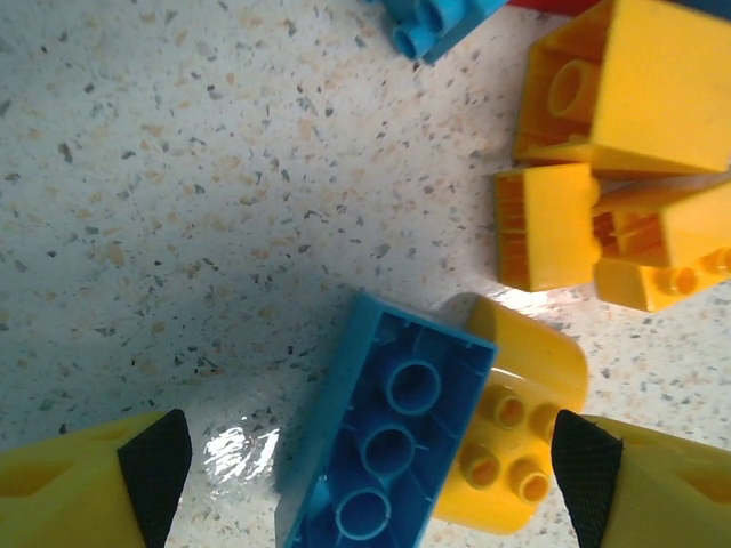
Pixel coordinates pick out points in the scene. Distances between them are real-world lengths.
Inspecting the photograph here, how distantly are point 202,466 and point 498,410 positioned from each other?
77mm

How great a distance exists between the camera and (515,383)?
113 millimetres

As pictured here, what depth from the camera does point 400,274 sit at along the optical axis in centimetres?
12.0

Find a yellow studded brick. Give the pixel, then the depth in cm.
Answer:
(514, 422), 11.2 cm

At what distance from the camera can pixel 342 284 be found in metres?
0.12

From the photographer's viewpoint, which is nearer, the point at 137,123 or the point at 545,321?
the point at 137,123

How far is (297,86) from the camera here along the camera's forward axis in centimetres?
10.8

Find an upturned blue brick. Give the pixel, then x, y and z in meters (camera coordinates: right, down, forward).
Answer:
(388, 440), at (0.006, 0.041, 0.110)

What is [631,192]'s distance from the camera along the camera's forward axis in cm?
12.1

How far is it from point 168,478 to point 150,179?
65 mm

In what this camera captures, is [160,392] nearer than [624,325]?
Yes

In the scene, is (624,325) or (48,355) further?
(624,325)

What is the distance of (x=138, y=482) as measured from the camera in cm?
7.5

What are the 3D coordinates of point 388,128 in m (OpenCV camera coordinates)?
(0.006, -0.037, 0.114)

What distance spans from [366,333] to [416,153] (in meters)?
0.05

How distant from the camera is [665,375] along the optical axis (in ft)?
0.48

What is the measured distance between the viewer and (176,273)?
107 millimetres

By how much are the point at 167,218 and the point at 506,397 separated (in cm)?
9.3

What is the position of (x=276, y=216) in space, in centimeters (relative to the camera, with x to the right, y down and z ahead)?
(-2.2, -1.4, 11.1)
